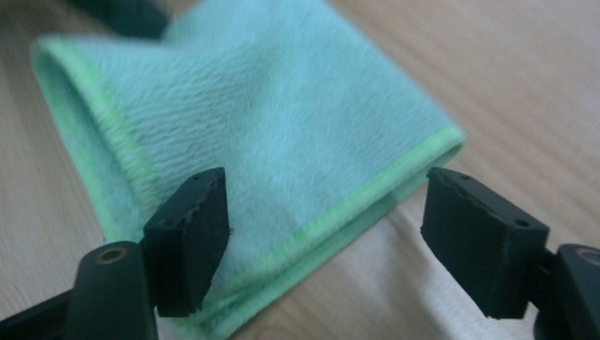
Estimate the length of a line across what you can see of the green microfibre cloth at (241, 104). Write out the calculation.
Real span ≈ 11.3 cm
Edge pixels: (97, 217), (345, 23)
Apparent span = √((345 − 97)² + (217 − 23)²) = 315 px
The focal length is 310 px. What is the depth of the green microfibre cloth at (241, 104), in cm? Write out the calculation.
Distance from the camera = focal length × real span ÷ apparent span = 310 × 11.3 ÷ 315 = 11.1 cm
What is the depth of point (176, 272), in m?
0.07
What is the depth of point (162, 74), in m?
0.09
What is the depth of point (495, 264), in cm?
6.7
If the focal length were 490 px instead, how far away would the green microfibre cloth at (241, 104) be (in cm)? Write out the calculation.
Distance from the camera = focal length × real span ÷ apparent span = 490 × 11.3 ÷ 315 = 17.6 cm
